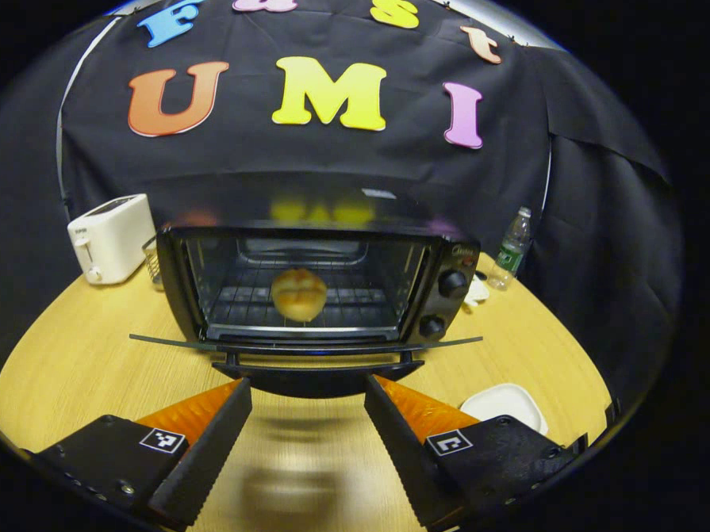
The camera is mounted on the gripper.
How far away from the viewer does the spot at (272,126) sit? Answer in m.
Around 0.567 metres
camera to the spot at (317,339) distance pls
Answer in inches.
Around 11.1 inches
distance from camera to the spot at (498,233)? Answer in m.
Around 0.869 metres
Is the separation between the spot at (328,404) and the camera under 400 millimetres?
Yes
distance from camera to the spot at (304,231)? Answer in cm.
Around 20.6 centimetres
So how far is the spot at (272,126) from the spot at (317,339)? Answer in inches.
Around 24.7 inches
